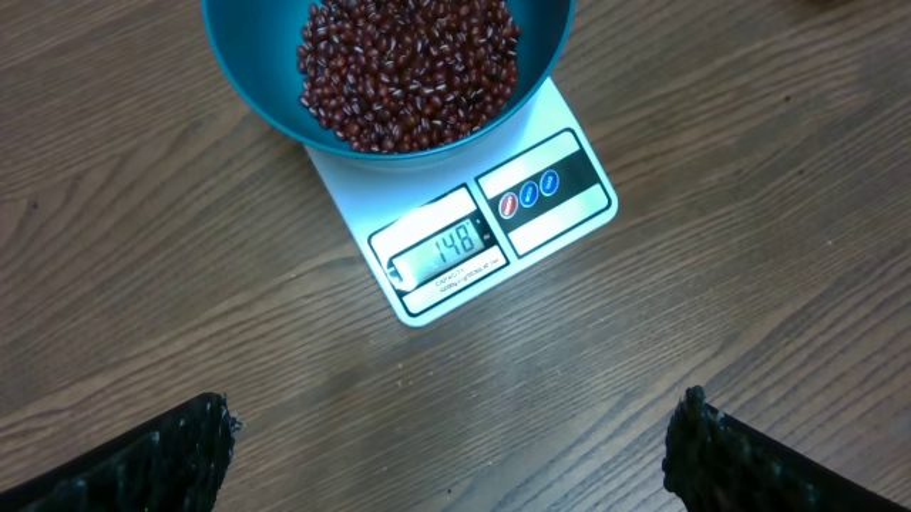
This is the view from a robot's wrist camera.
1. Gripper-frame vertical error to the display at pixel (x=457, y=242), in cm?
4 centimeters down
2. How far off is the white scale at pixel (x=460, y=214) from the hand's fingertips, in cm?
19 centimeters
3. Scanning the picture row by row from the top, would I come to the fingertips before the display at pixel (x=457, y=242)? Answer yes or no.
no
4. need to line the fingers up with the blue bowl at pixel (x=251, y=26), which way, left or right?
left
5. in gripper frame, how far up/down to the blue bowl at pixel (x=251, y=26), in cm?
8 centimeters up
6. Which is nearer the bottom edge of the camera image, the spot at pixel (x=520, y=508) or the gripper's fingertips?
the spot at pixel (x=520, y=508)
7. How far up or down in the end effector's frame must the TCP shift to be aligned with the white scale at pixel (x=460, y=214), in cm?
3 centimeters down
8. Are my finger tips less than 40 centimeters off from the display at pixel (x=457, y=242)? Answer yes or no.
yes
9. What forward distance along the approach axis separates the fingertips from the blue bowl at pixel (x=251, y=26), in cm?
19 centimeters
